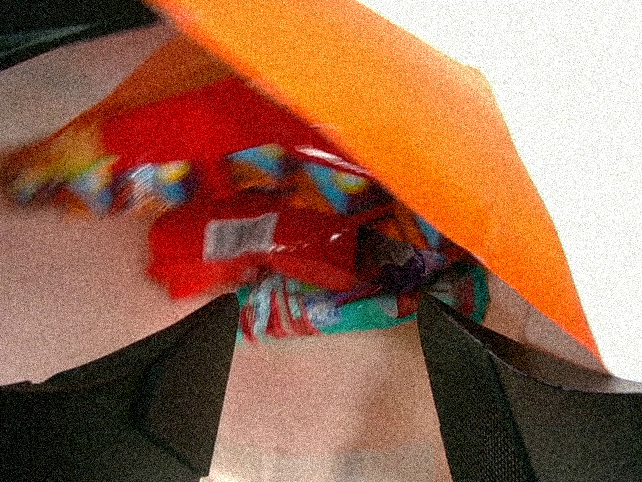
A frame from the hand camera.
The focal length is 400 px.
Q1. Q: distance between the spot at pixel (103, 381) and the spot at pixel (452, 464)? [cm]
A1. ~9.0 centimetres.

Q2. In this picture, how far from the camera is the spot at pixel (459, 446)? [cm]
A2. ~10.1 centimetres.

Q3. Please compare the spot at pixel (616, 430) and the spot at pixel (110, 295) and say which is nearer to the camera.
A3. The spot at pixel (616, 430).

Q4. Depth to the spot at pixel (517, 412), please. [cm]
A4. ~7.0 centimetres.

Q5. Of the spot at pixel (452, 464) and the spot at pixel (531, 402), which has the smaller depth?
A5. The spot at pixel (531, 402).

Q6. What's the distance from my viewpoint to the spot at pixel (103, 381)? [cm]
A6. ~6.8 centimetres.

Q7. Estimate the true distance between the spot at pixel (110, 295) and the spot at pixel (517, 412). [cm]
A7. ~22.8 centimetres.

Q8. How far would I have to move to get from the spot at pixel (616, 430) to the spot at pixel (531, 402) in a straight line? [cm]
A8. ~1.5 centimetres.

